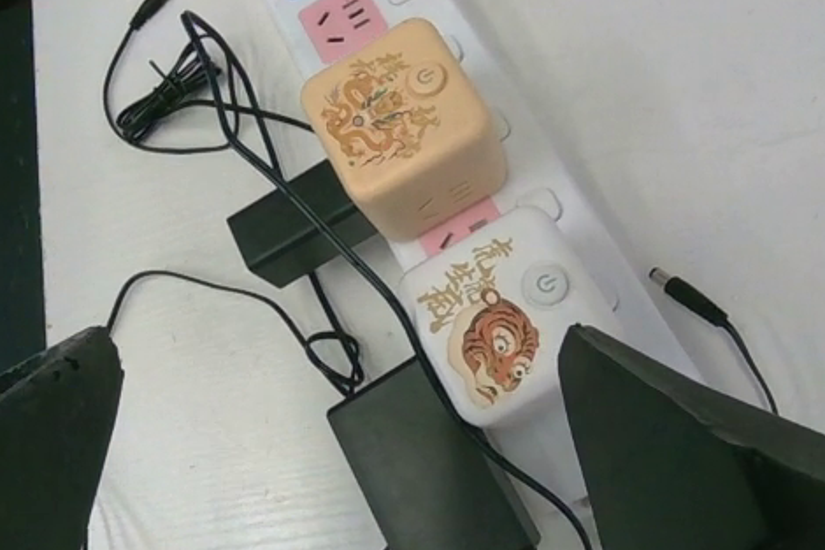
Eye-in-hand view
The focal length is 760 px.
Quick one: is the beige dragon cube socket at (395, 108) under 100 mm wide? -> yes
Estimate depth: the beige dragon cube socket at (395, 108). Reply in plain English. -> The beige dragon cube socket at (395, 108) appears at a camera distance of 26.6 cm.
